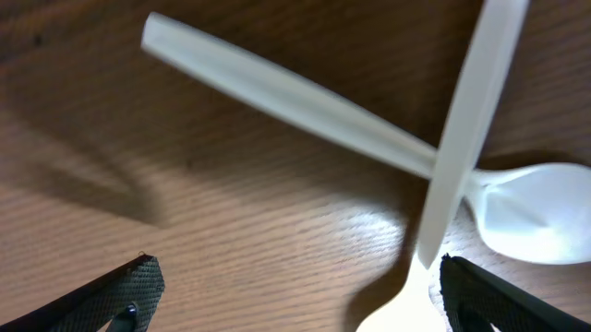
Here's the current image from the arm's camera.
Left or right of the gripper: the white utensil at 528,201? right
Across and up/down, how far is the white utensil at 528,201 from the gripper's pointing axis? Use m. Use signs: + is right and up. 0.075, 0.020
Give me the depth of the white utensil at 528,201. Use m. 0.095
